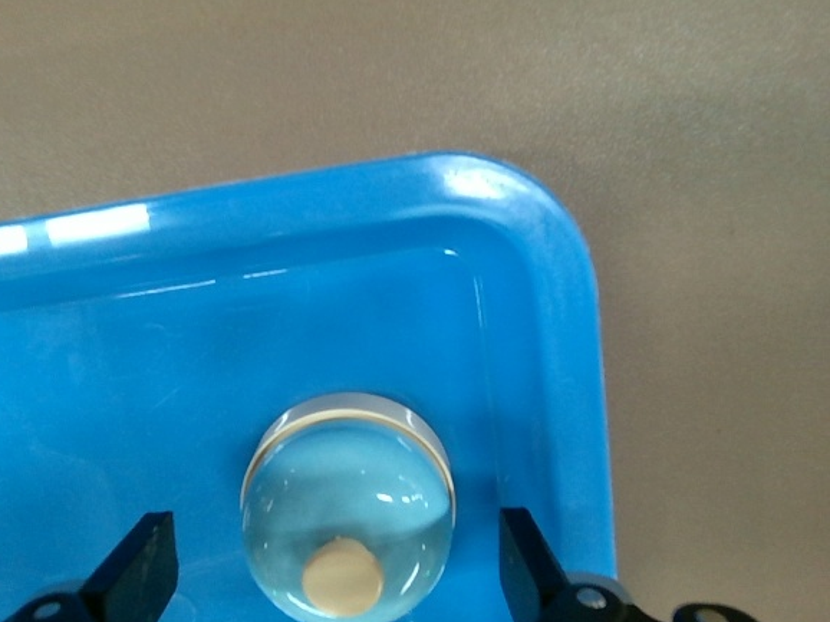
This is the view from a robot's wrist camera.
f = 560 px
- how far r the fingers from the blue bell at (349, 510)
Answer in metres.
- About 0.028 m straight-line.
